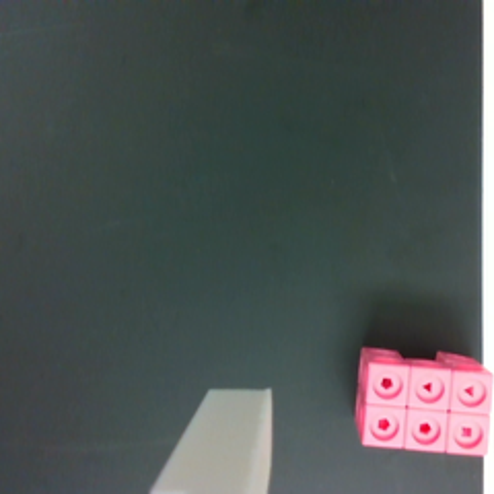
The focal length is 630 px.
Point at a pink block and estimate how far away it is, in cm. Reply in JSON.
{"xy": [468, 429], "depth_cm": 29.8}
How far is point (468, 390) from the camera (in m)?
0.297
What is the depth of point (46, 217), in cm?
33.6
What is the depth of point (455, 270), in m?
0.335
